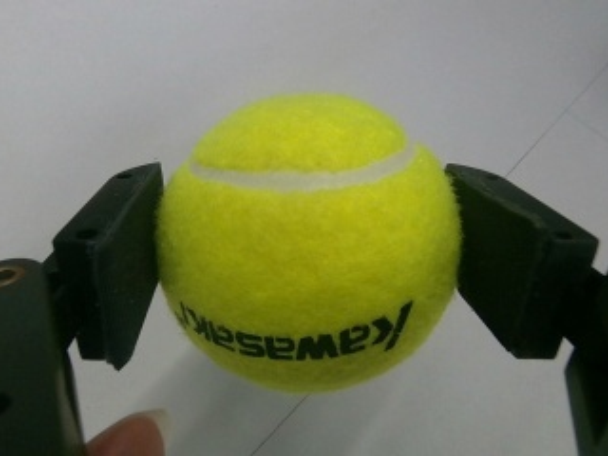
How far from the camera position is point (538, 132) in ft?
0.797

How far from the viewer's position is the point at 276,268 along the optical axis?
0.078m

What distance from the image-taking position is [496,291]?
0.092 m

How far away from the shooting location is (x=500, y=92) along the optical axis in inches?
9.88

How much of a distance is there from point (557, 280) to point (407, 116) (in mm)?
166

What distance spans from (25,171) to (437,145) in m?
0.204

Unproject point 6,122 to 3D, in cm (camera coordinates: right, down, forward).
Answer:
(-14.2, -5.1, 18.7)

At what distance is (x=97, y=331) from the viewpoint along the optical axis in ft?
0.253

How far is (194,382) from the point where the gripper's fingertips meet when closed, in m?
0.088

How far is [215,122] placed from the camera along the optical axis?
207mm

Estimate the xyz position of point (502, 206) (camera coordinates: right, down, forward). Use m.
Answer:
(0.042, -0.005, 0.090)

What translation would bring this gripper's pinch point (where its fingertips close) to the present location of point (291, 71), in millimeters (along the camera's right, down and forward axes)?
(-4, -83, 122)

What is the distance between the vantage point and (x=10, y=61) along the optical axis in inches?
7.94

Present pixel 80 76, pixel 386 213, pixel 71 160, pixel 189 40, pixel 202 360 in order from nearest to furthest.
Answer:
pixel 386 213
pixel 202 360
pixel 71 160
pixel 80 76
pixel 189 40

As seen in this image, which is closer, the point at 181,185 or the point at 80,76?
the point at 181,185

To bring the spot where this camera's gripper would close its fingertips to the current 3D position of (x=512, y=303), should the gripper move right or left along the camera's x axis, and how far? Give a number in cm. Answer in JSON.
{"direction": "right", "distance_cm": 4.5}

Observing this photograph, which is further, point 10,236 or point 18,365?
point 10,236

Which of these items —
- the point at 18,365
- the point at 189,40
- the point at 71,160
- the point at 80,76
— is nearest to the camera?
the point at 18,365

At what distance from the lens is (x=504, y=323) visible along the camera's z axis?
8.9 centimetres

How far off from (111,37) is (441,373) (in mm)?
236

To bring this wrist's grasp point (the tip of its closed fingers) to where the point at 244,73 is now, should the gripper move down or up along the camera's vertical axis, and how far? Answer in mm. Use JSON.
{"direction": "up", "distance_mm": 80}

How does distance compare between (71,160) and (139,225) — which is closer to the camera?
(139,225)

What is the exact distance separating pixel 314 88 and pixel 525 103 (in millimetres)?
127

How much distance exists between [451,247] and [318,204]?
35 mm

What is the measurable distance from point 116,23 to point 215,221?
7.91 inches

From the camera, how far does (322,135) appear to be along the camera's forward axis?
8.5 cm

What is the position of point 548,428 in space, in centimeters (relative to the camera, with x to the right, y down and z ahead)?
(9.8, 8.1, 17.3)
